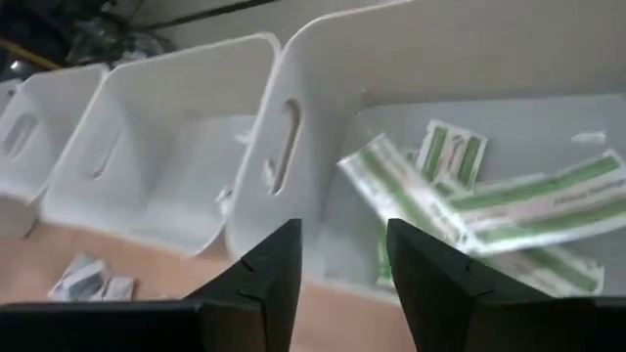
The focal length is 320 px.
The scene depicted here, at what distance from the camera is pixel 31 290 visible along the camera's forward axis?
345 millimetres

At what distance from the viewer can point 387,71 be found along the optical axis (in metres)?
0.195

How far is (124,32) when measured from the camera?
1.793 m

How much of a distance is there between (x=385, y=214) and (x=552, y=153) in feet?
0.310

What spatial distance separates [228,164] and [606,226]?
25.4 cm

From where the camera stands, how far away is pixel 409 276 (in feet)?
0.279

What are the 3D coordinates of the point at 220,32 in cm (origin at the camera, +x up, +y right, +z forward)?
(92.4, -63.6, 201.6)

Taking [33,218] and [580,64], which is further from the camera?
[33,218]

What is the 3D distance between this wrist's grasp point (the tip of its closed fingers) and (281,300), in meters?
0.043

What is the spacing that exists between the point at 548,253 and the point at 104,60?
2.192 m

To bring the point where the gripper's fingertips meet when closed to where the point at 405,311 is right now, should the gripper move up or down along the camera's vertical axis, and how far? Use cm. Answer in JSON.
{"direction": "down", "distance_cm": 2.0}

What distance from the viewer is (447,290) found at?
6.6 centimetres

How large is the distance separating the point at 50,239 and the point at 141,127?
0.203 metres

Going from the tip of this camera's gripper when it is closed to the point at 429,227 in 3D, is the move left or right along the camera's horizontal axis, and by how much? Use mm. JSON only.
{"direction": "right", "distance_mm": 48}

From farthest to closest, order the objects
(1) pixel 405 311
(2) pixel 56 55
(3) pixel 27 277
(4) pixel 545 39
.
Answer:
(2) pixel 56 55, (3) pixel 27 277, (4) pixel 545 39, (1) pixel 405 311

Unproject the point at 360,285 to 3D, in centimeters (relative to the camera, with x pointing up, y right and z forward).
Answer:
(-6.5, 2.5, 18.9)

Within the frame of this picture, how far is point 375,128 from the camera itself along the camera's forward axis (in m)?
0.224

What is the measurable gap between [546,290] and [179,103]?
310mm

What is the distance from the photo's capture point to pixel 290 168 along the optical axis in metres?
0.184

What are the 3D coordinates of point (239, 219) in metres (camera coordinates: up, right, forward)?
(-0.021, -0.038, 0.151)

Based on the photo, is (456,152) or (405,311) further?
(456,152)

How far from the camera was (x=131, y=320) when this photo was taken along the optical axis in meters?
0.034

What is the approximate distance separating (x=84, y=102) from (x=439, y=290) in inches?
18.52

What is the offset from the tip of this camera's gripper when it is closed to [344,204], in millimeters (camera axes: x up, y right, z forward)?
(-1, 6, 104)

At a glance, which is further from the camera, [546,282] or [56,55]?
[56,55]

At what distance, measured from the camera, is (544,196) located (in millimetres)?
160

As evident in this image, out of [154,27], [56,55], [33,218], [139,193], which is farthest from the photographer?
[154,27]
